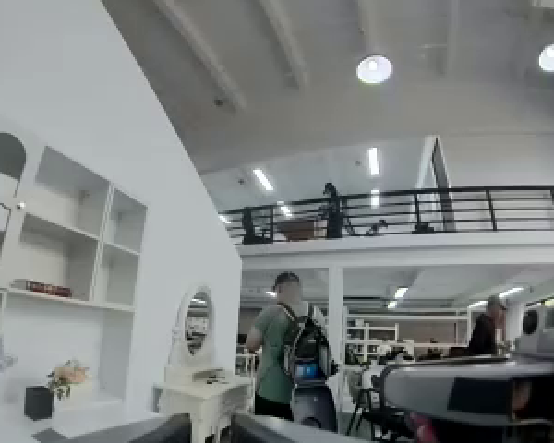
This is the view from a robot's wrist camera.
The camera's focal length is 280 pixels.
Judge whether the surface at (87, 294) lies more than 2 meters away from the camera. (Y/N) N
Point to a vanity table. (205, 397)
